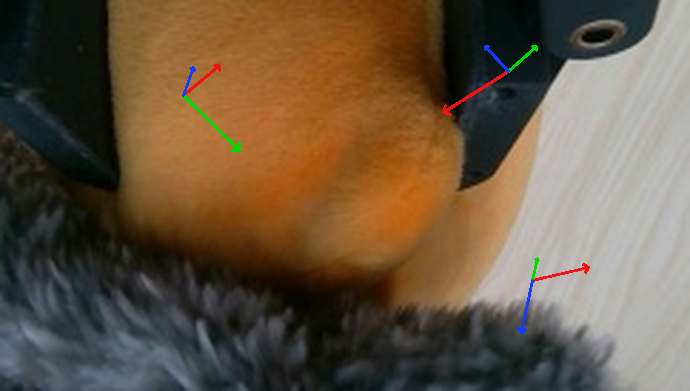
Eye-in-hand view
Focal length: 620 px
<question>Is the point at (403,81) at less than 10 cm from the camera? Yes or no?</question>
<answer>Yes.</answer>
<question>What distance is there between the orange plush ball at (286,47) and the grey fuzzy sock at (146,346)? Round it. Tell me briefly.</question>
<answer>Just about 4 cm.</answer>
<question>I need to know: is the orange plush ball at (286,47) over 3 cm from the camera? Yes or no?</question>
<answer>Yes.</answer>
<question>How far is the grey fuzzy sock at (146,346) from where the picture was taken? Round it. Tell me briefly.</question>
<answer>Depth: 7 cm.</answer>
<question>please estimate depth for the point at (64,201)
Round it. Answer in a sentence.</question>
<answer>The camera is 8 cm from the point at (64,201).</answer>
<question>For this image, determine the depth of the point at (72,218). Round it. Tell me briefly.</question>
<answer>Roughly 8 cm from the viewpoint.</answer>
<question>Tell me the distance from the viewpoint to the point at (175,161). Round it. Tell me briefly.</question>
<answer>About 8 cm from the camera.</answer>
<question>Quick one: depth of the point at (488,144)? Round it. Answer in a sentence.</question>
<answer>I'd say 8 cm.</answer>
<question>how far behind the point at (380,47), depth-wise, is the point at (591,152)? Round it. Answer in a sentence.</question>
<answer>I'd say 19 cm.</answer>
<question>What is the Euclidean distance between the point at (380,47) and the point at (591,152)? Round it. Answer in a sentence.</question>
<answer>I get 21 cm.</answer>
